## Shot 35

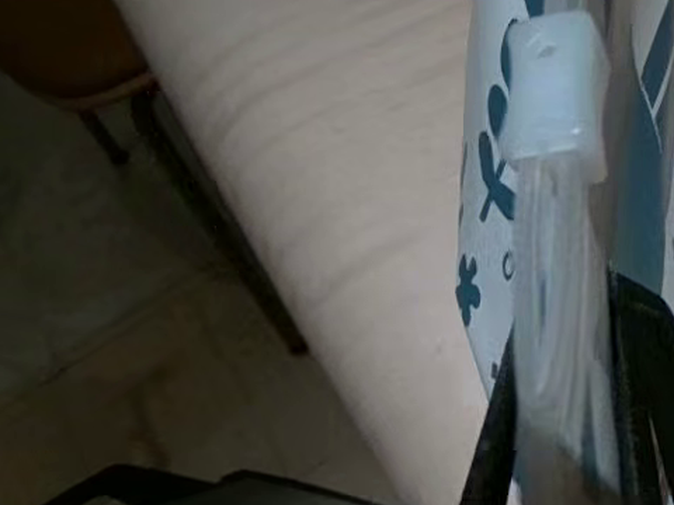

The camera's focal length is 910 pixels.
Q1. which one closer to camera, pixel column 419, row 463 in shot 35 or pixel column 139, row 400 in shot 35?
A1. pixel column 419, row 463 in shot 35

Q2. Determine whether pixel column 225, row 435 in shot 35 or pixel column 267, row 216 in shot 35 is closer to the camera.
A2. pixel column 267, row 216 in shot 35

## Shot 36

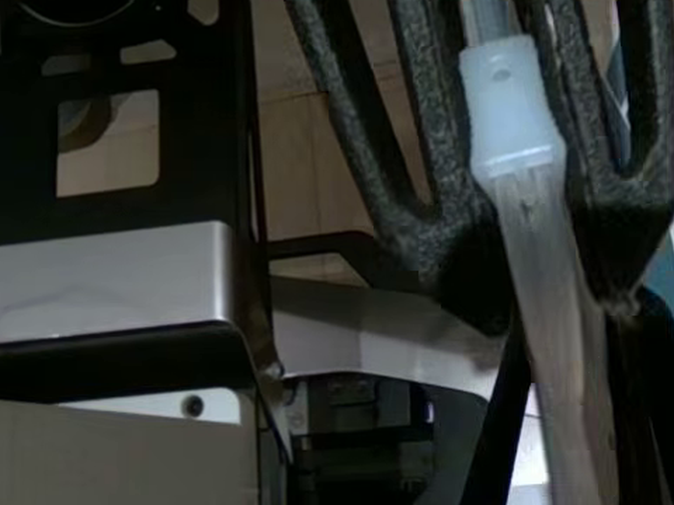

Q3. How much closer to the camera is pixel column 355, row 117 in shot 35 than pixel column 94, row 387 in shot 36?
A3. 0.219 m

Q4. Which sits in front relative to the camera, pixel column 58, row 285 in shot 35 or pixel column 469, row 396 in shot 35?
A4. pixel column 469, row 396 in shot 35

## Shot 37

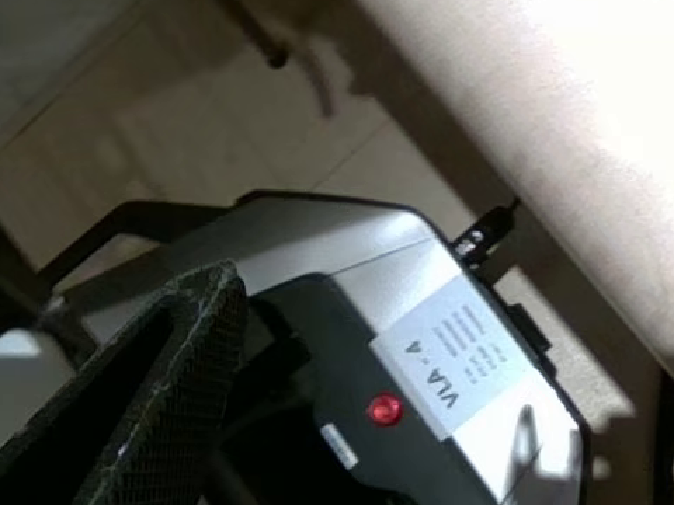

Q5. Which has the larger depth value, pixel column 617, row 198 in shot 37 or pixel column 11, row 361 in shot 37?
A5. pixel column 11, row 361 in shot 37

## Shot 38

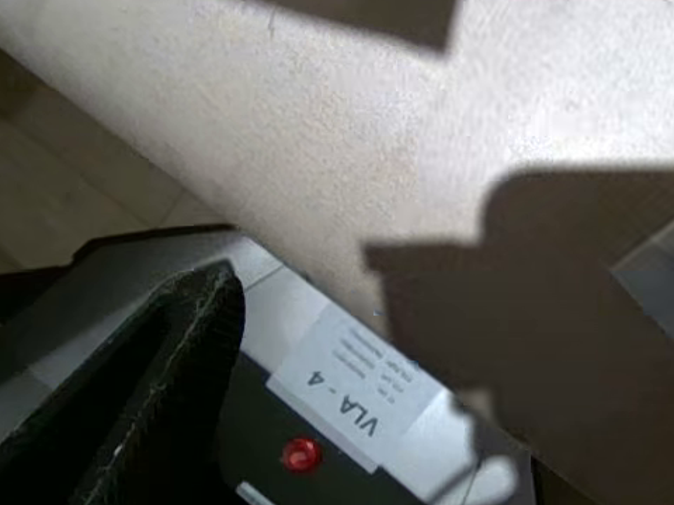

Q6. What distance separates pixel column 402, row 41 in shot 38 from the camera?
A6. approximately 0.141 m

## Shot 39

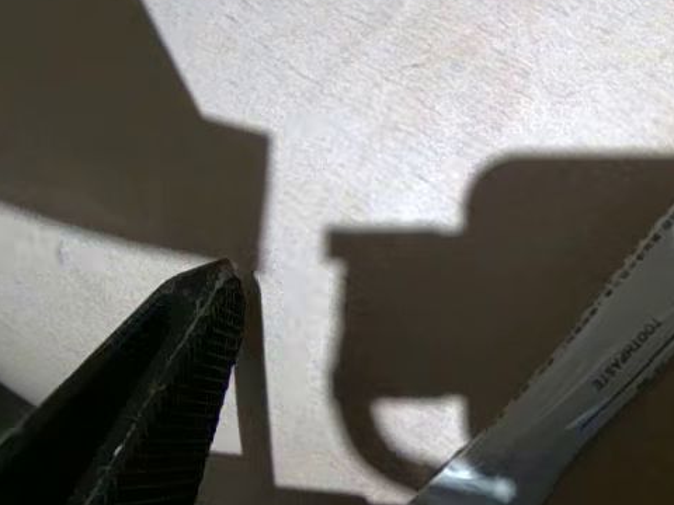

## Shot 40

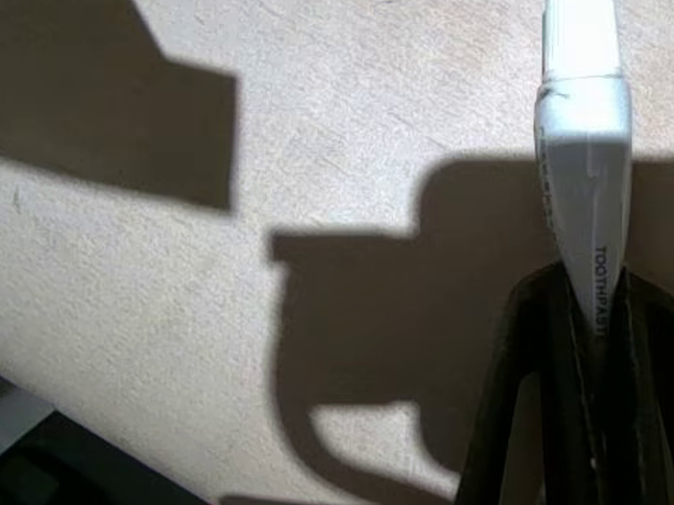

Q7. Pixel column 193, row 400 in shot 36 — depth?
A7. approximately 0.470 m

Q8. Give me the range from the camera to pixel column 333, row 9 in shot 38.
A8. approximately 0.144 m

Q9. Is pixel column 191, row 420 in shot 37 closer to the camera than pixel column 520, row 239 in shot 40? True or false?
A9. true

